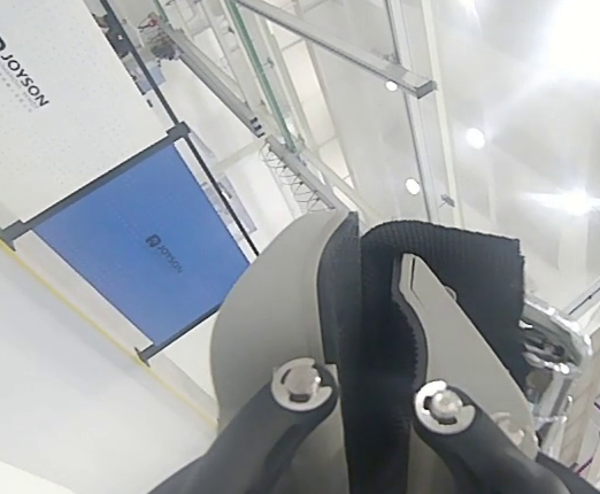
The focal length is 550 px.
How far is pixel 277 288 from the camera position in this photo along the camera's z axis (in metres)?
0.12

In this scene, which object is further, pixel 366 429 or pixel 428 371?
pixel 366 429

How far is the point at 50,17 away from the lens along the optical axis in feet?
9.17

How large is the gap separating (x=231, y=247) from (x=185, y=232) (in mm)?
345

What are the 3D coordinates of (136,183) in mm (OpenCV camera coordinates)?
(-942, -368, 3347)

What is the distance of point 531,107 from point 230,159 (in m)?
3.91

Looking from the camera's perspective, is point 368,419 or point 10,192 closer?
point 368,419

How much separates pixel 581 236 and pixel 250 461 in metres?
5.75

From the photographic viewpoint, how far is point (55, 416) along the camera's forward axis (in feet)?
8.47

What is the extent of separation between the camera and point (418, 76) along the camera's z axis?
16.366 feet

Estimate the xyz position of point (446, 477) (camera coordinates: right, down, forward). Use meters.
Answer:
(0.024, 0.037, 0.085)

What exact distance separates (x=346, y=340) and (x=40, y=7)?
3119 mm

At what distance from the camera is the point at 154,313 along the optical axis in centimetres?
384.7

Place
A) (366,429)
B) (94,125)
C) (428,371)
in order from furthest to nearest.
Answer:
(94,125), (366,429), (428,371)

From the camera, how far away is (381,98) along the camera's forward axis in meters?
6.19

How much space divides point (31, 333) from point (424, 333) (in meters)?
3.09

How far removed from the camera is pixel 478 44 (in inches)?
190.83

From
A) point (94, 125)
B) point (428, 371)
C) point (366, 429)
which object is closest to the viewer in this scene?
point (428, 371)

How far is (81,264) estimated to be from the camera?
3.47m

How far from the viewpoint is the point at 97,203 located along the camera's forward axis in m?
3.31

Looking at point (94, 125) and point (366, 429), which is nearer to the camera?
point (366, 429)

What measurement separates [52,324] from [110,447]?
2.442 feet

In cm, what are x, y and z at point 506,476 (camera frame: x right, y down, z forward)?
(3.0, 3.4, 7.6)
